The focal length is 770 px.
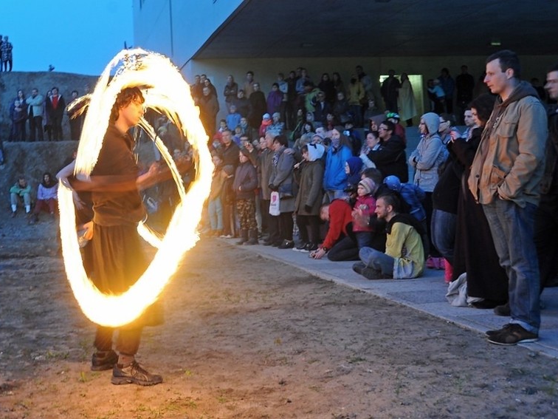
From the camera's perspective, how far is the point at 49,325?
7.97m

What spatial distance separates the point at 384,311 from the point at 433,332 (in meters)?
1.13

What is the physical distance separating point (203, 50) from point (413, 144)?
7.21 m

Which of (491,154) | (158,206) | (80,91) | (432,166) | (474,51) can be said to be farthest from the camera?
(80,91)

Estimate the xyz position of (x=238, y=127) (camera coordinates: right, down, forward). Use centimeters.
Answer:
(-98, -196, 1836)

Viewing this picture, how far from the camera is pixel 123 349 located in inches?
220

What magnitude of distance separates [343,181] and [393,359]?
24.3ft

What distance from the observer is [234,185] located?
15880 millimetres

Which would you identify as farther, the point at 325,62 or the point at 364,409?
the point at 325,62

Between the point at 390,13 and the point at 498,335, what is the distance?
14808 mm

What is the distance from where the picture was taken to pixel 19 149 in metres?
31.7

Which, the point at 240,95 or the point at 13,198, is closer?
the point at 240,95

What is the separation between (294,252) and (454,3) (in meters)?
8.58

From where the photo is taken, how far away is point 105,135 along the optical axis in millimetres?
5519

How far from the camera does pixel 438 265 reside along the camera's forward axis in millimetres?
10750

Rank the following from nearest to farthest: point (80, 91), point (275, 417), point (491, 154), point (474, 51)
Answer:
1. point (275, 417)
2. point (491, 154)
3. point (474, 51)
4. point (80, 91)

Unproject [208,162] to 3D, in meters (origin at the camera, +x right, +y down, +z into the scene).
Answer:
(-0.59, -0.40, 6.44)

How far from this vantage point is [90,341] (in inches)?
280

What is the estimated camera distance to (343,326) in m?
7.26

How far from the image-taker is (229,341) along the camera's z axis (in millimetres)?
6885

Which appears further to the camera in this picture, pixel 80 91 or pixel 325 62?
pixel 80 91

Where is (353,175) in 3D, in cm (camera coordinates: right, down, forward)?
(119, -54, 1232)

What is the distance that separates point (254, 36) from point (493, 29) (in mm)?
6954
